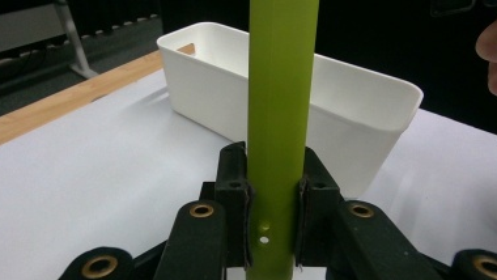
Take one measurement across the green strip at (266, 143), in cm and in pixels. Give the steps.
True size ≈ 1.5 cm
Edges: (247, 143), (303, 144)
Apparent size = √((303 - 247)² + (144 - 143)²) = 56 px
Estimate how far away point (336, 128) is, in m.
0.238
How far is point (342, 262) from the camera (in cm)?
7.1
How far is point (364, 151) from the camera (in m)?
0.236
